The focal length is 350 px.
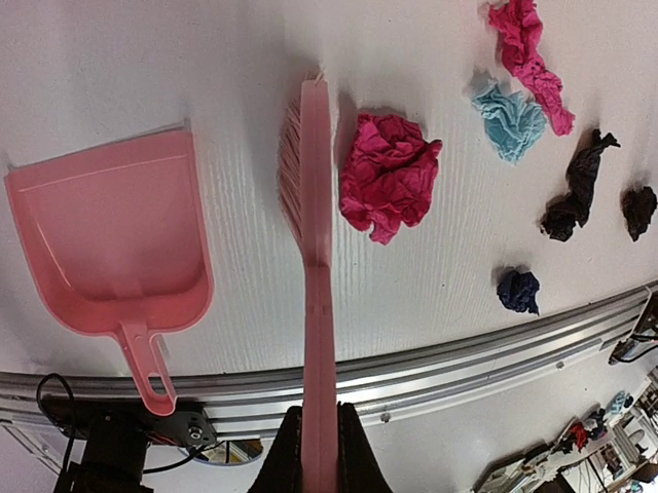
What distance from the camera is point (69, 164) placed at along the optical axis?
0.18 meters

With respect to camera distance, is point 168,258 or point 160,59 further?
point 168,258

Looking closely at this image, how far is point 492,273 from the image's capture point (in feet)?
0.91

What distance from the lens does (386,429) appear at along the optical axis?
0.36 m

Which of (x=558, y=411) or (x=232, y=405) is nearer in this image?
(x=232, y=405)

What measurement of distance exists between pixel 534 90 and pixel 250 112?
192mm

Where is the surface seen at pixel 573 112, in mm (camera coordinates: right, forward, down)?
(198, 211, -100)

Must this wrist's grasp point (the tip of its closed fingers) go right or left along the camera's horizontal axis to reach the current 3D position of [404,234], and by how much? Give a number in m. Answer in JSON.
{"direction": "right", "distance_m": 0.061}

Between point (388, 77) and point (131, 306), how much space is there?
9.20 inches

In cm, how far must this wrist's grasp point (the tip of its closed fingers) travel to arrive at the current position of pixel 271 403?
23.5

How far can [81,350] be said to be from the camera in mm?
260

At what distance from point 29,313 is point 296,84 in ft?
0.96

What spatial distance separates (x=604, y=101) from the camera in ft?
0.68

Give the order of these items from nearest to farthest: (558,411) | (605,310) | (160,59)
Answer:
(160,59)
(605,310)
(558,411)

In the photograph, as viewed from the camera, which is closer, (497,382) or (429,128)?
(429,128)

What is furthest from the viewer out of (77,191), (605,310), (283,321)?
(605,310)

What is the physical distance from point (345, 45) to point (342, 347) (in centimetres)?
23.3

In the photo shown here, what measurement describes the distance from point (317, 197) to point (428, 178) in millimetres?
94

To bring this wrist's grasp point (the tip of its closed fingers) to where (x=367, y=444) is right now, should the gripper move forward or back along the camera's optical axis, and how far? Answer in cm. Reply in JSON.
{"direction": "back", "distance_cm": 2.2}

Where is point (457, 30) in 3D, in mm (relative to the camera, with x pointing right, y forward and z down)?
(84, 177, -129)

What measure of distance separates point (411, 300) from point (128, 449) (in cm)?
30.2

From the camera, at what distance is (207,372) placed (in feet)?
0.95

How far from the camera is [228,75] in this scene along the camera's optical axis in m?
0.18

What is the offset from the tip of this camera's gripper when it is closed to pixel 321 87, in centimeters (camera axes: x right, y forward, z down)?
(0.1, 2.9, -10.9)

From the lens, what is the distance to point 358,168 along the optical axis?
0.623 feet

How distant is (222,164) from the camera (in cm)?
20.2

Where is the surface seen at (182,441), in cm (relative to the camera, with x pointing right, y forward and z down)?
(-14.6, 31.3, 21.4)
